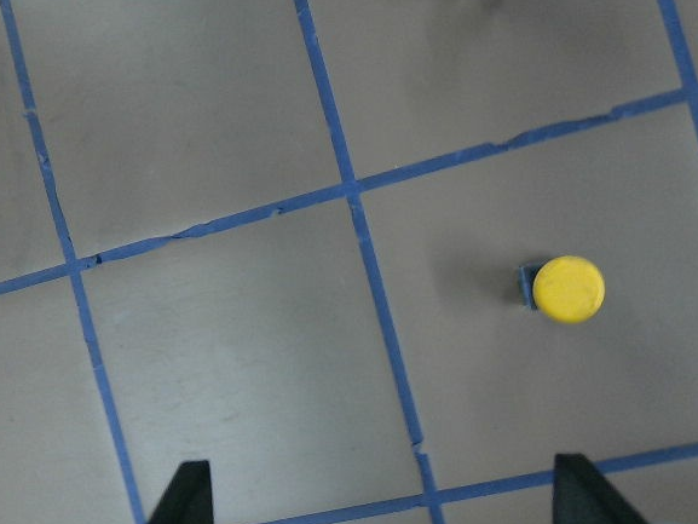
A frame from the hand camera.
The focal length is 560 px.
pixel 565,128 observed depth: 39 centimeters
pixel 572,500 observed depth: 13 centimeters
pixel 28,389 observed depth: 47 centimeters
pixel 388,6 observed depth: 41 centimeters
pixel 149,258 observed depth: 45 centimeters
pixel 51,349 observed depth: 46 centimeters
